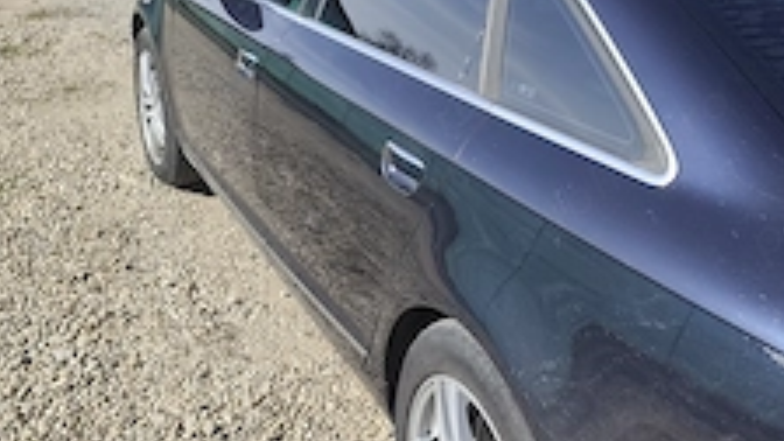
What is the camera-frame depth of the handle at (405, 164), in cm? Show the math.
Opposite edges: (380, 156), (422, 183)
Actual size across the view ≈ 9.2 cm
Apparent size = √((422 − 380)² + (183 − 156)²) = 50 px
Focal length ≈ 930 px
Distance = focal length × actual size / apparent size = 930 × 9.2 / 50 = 171.1 cm
